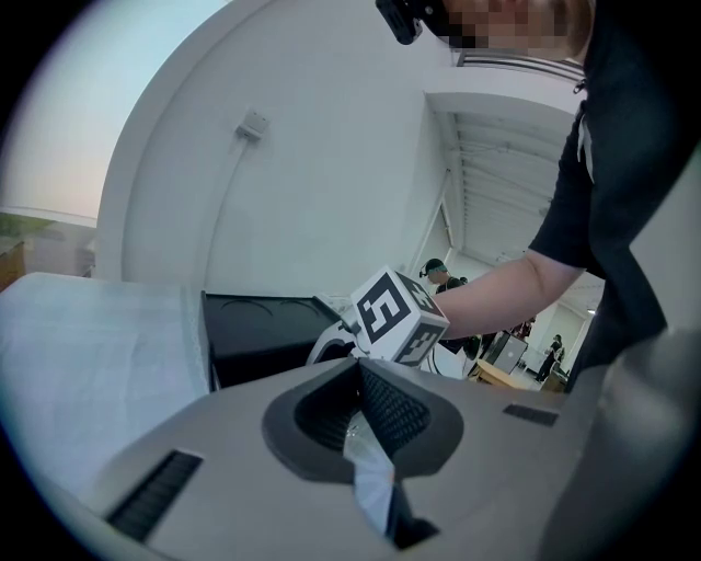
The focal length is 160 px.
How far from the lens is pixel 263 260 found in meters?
0.61

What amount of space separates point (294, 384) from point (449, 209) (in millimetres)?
3328

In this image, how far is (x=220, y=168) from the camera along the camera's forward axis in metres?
0.37

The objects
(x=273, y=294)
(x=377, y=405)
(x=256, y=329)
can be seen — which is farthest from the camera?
(x=273, y=294)

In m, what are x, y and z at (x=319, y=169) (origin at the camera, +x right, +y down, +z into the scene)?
(-0.141, -0.465, 0.619)

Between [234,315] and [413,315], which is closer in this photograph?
[413,315]

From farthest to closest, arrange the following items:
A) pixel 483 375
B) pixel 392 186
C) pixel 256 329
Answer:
pixel 483 375
pixel 392 186
pixel 256 329

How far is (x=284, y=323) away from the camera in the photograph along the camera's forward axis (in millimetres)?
266

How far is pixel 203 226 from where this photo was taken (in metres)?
0.40

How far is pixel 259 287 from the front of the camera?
2.108 ft

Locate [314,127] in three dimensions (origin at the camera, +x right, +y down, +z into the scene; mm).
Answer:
(-149, -600, 512)

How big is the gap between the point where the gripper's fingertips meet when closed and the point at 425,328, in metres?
0.06

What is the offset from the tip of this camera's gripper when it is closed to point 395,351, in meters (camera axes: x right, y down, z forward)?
(0.026, 0.003, 0.011)

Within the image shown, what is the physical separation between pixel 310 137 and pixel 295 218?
33.6 cm

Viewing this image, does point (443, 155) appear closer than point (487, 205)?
Yes

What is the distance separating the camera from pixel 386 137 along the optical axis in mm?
793

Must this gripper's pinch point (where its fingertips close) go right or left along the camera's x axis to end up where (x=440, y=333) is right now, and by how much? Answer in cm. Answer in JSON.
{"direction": "right", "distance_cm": 7.8}

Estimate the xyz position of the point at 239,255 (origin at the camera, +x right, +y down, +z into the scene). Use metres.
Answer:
(-0.413, -0.084, 0.533)

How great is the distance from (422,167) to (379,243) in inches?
32.59

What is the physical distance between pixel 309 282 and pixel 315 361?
67.1cm

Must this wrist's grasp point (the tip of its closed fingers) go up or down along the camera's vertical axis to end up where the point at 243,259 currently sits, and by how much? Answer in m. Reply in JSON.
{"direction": "up", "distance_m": 0.127}

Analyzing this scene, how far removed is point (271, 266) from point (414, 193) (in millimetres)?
1315

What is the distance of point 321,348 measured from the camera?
218mm

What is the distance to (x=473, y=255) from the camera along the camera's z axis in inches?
159.90

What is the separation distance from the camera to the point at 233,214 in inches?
18.23

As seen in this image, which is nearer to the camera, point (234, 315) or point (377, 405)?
point (377, 405)

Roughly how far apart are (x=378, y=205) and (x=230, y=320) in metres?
1.03
